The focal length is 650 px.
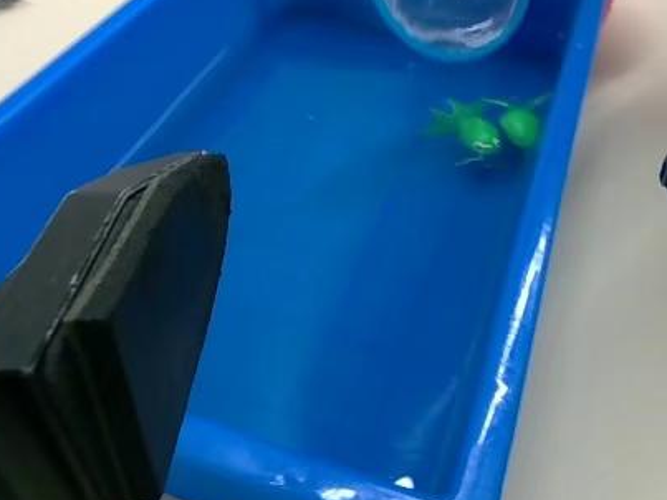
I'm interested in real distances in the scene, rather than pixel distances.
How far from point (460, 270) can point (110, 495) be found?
7.35 inches

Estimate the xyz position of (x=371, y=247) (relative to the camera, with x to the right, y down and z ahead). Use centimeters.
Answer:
(1.5, -0.1, 25.1)

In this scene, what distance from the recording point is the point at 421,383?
0.215 metres

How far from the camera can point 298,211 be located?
0.876 feet

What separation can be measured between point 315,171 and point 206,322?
0.643 feet

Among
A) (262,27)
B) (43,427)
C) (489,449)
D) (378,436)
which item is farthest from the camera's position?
(262,27)

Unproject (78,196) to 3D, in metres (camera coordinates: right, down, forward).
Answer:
(-0.028, -0.006, 0.073)

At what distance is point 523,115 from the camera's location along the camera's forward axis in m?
0.272

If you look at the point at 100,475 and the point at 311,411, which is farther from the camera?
the point at 311,411

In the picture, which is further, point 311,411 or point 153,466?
point 311,411

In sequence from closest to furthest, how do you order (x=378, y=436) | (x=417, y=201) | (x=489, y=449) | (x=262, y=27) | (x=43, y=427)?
(x=43, y=427) < (x=489, y=449) < (x=378, y=436) < (x=417, y=201) < (x=262, y=27)

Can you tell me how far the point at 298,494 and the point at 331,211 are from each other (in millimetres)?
143

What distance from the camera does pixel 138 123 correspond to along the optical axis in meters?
0.282

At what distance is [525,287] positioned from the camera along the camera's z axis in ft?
0.552

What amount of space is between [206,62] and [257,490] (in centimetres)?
22.5

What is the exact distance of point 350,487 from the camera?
13.7 cm

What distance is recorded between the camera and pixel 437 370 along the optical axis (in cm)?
21.7

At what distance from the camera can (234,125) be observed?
0.310m

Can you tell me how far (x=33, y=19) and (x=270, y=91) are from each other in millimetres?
185

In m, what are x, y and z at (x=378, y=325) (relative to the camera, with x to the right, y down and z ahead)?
(0.016, 0.026, 0.229)

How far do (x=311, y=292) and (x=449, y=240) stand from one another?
57 millimetres

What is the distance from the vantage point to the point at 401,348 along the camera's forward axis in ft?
0.730

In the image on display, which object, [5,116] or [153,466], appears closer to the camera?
[153,466]
